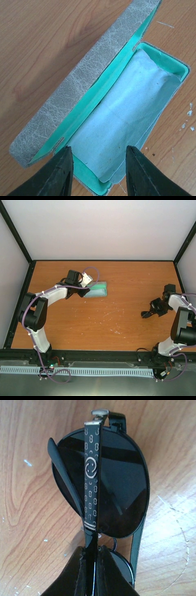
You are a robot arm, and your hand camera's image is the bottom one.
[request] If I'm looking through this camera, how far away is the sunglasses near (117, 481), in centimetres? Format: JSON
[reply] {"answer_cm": 8.8}
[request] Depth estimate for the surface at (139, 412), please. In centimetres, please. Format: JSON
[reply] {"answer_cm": 7.4}
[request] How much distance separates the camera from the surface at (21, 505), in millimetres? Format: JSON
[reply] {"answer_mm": 132}
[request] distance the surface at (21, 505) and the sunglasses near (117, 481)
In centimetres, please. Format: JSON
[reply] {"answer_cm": 8.9}
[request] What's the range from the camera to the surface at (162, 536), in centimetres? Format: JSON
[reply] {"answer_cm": 10.6}
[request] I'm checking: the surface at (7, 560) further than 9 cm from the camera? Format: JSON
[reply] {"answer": true}
